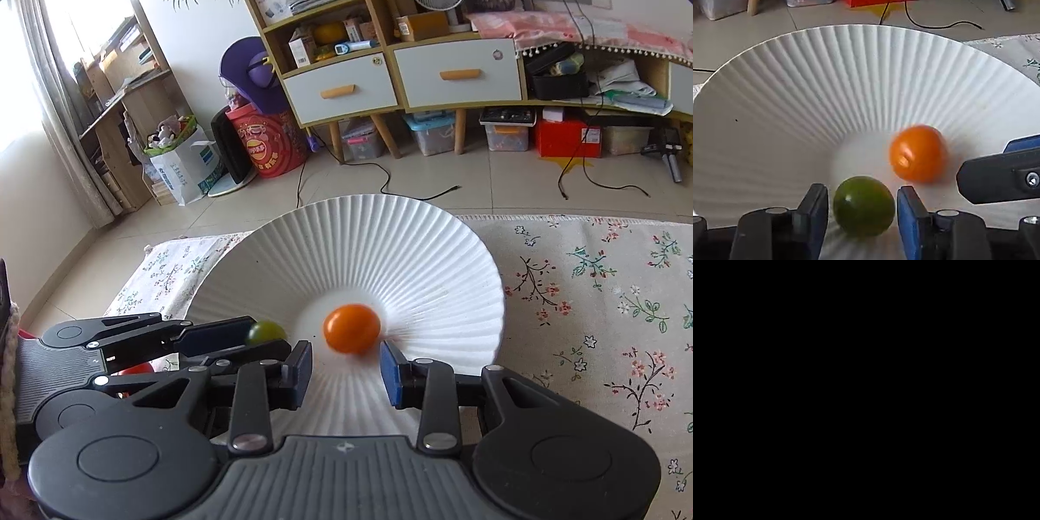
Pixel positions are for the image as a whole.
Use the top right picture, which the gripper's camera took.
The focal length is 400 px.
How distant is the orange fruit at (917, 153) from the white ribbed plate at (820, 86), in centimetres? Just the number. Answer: 7.5
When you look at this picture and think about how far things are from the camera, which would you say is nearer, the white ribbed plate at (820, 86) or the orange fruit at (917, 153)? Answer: orange fruit
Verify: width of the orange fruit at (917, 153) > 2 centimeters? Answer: yes
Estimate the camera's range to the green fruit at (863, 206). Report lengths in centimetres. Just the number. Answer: 14.7
